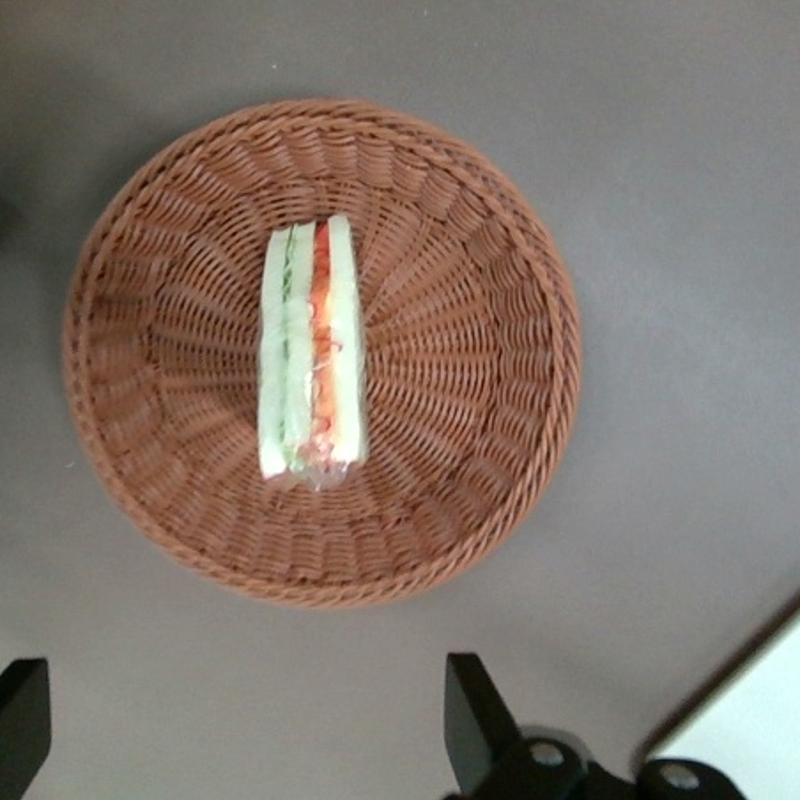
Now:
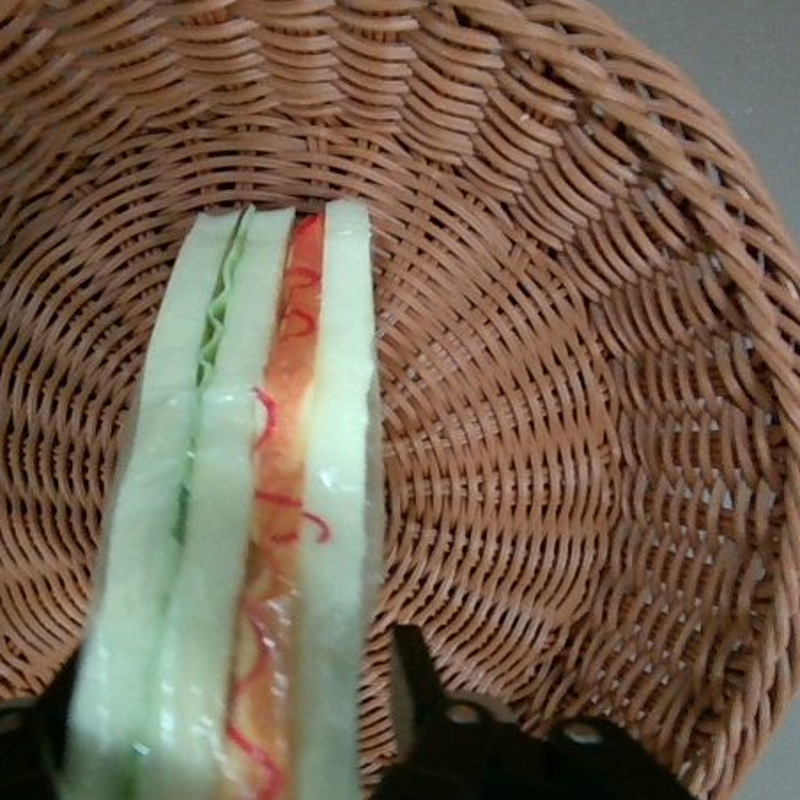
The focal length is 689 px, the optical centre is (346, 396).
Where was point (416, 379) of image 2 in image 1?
[384, 293]
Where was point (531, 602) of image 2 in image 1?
[462, 399]
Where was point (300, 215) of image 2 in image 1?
[317, 224]
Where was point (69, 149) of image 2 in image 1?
[206, 210]
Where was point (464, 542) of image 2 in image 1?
[420, 371]
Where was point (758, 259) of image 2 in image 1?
[515, 216]
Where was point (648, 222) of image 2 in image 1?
[471, 205]
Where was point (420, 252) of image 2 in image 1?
[376, 232]
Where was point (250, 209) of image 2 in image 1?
[295, 225]
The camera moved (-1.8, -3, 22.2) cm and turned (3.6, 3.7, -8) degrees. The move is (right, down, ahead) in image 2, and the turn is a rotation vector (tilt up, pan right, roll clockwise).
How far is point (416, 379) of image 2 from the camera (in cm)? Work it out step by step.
Same point in image 1: (384, 293)
Lens distortion: small
With the camera's turn undone = (384, 293) rotated by (-3.6, -3.7, 8) degrees = (350, 340)
Shift in x = 350 - 416 = -66 px
Pixels from centre = 350 - 346 = 4 px
Depth = (focal length · move right - pixels from centre · move ahead) / shift = (689 · (-1.8) - 4 · 22.2) / (-66) = (-1240.2 - 88.8) / (-66) = -1329 / (-66) = 20.1 cm
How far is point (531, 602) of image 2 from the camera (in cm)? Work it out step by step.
Same point in image 1: (462, 399)
Lens distortion: small
With the camera's turn undone = (462, 399) rotated by (-3.6, -3.7, 8) degrees = (413, 455)
Shift in y = 455 - 602 = -147 px
Pixels from centre = 455 - 396 = 59 px
Depth = (focal length · move down - pixels from centre · move ahead) / shift = (689 · (-3) - 59 · 22.2) / (-147) = (-2067 - 1309.8) / (-147) = -3376.8 / (-147) = 23.0 cm
